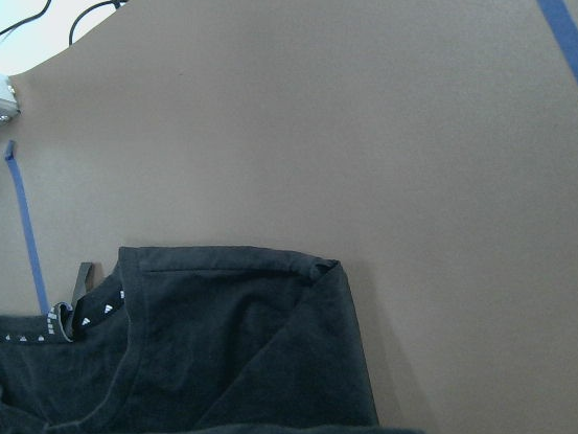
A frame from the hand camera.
How long would a straight line from the spot at 49,423 to the spot at 83,192 be (m)? 0.181 meters.
How long would a straight line from the spot at 528,277 to the spot at 244,409 be (m)? 0.177 meters.
How long would a straight line from the spot at 444,88 to the spot at 177,388 be (m)? 0.248 meters.
What's the distance to the spot at 244,409 from the camera position (m)? 0.294 meters.
Is the spot at 177,388 farther from the camera than the spot at 83,192? (Y/N) N.
